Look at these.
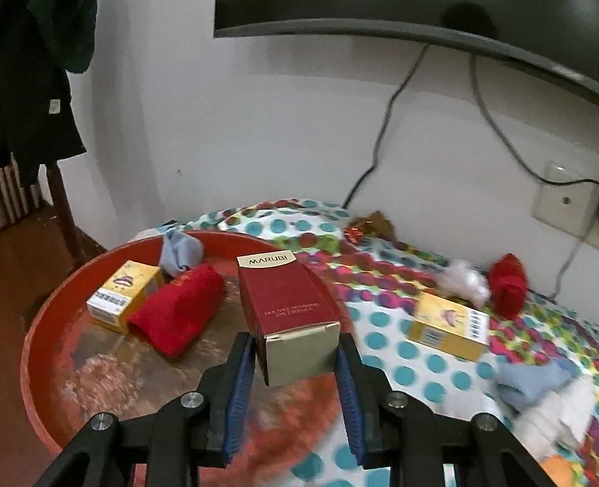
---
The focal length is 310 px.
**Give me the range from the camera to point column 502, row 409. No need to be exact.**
0.22 m

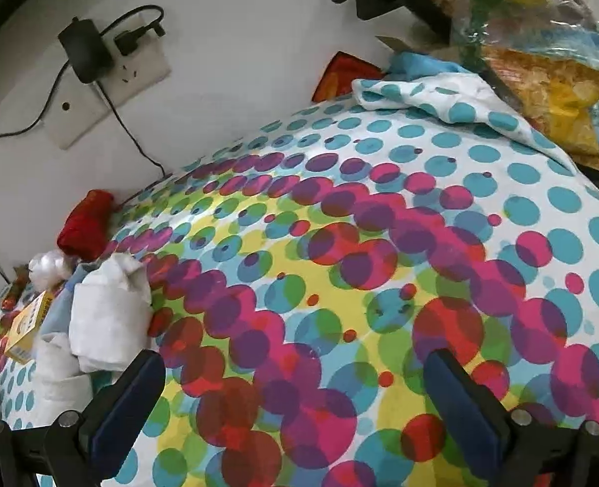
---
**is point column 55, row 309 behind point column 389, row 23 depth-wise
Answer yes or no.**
no

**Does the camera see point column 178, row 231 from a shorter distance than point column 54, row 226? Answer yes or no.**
yes

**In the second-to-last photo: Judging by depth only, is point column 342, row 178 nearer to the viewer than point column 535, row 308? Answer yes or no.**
no

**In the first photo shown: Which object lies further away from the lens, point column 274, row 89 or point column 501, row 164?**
point column 274, row 89

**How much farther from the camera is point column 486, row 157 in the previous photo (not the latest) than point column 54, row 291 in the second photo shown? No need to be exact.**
0.07 m

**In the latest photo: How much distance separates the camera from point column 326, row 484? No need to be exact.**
0.09 m

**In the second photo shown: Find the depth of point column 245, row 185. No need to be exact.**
0.26 m

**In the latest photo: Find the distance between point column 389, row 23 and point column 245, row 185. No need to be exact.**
0.28 m

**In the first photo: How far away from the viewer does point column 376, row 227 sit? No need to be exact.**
0.48 m

